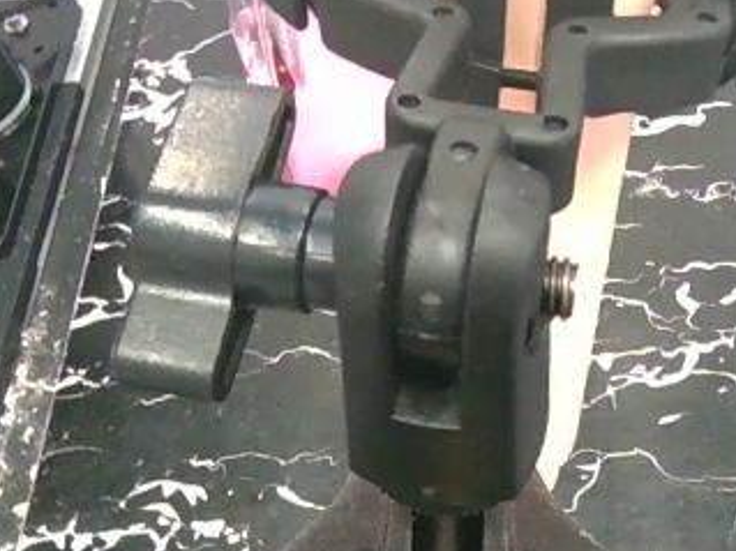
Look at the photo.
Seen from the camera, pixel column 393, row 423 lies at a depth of 0.092 m.
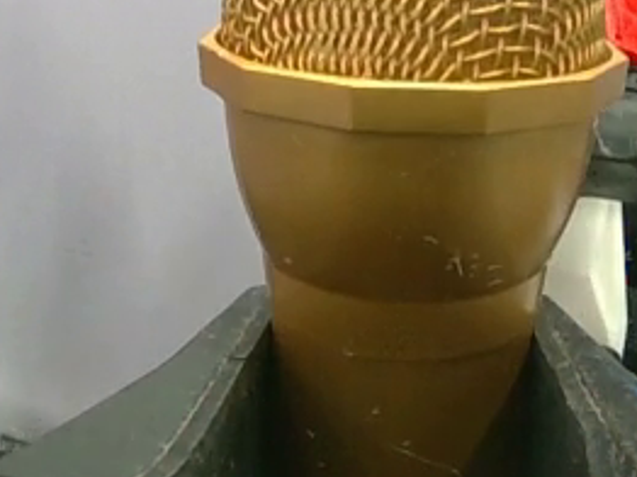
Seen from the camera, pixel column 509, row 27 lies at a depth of 0.091 m.
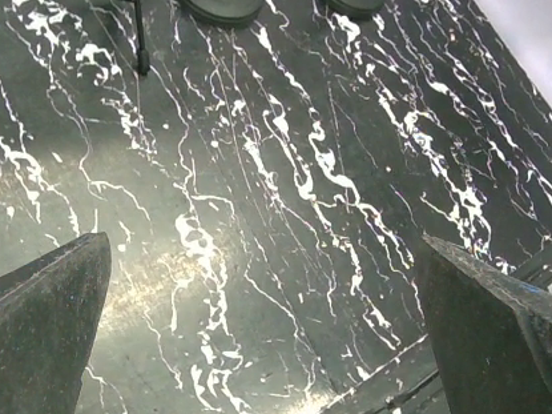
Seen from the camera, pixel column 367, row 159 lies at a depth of 0.568 m.
